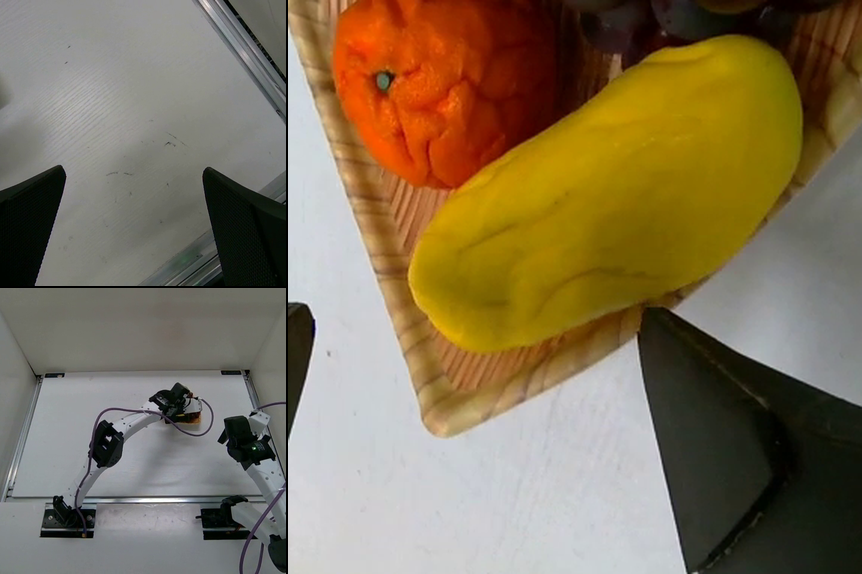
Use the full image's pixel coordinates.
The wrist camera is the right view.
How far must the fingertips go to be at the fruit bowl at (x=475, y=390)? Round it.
~2 in.
